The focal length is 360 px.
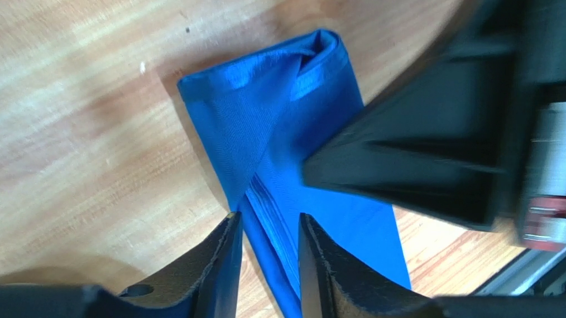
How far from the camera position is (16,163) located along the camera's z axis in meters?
0.140

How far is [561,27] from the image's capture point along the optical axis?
97mm

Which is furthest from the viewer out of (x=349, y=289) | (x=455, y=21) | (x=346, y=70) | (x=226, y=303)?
(x=346, y=70)

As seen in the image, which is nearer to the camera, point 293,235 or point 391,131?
point 391,131

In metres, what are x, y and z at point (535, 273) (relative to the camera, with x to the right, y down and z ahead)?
(0.240, 0.109, 0.344)

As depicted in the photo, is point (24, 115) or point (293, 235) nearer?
point (24, 115)

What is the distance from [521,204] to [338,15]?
118 millimetres

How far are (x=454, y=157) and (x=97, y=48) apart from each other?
14.1cm

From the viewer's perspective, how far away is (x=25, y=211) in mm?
146

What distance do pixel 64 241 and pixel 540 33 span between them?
189mm

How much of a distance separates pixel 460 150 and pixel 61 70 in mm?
153

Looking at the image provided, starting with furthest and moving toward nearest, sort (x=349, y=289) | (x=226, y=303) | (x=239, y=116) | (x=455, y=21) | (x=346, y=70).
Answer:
(x=346, y=70) → (x=239, y=116) → (x=455, y=21) → (x=226, y=303) → (x=349, y=289)

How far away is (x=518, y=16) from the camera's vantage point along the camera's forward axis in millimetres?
107

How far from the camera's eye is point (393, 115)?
0.449 feet

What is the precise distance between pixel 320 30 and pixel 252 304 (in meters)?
0.156

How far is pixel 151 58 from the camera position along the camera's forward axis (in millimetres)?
151

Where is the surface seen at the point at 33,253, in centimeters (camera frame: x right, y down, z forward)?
(-10.9, 4.1, 15.1)

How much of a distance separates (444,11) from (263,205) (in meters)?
0.150

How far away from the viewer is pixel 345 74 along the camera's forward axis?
175mm

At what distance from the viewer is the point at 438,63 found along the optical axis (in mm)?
120

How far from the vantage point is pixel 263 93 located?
152 mm

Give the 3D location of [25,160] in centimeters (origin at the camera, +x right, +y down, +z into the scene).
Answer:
(-10.3, 0.1, 14.1)

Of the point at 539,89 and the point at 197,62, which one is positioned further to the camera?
the point at 197,62
